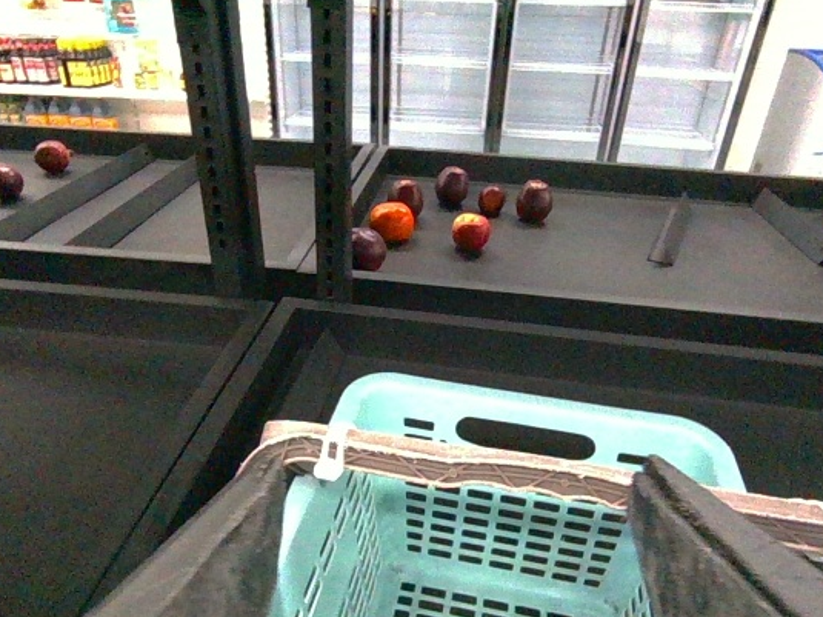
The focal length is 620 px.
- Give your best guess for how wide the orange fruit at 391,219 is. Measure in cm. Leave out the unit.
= 8.7
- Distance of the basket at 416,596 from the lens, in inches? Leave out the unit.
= 21.2
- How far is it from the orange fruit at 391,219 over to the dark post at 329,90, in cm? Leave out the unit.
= 50.6
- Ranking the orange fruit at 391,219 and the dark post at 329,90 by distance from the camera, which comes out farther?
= orange fruit
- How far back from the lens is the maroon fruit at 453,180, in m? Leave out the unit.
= 1.407
